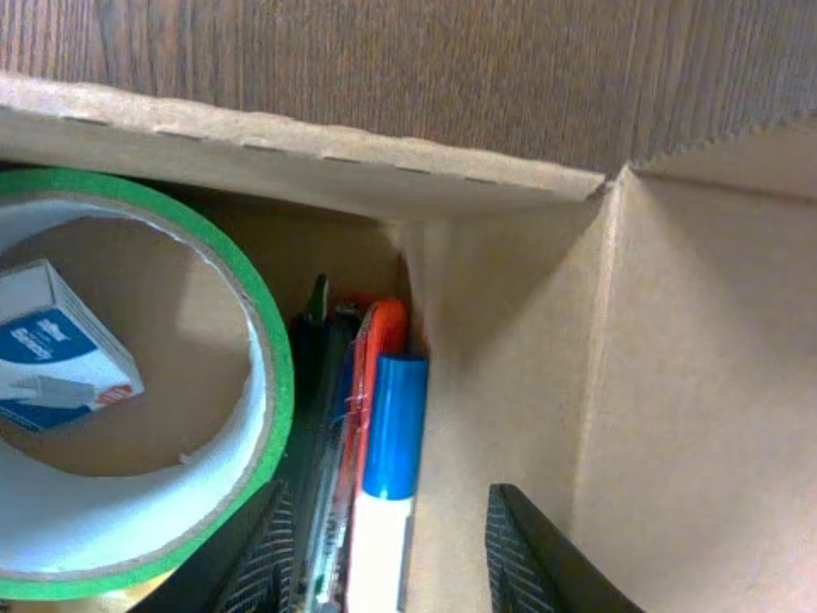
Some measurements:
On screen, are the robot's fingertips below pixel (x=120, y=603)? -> Nope.
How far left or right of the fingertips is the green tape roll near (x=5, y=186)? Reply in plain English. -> Looks like 73 millimeters left.
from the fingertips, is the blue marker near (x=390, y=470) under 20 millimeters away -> Nope
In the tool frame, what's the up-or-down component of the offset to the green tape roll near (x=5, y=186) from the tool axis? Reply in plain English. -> That's 49 millimeters up, gripper frame.
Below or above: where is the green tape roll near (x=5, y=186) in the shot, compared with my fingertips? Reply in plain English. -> The green tape roll near (x=5, y=186) appears above the fingertips in the shot.
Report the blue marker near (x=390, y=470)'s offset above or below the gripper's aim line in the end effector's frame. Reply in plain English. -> Move 30 millimeters down.
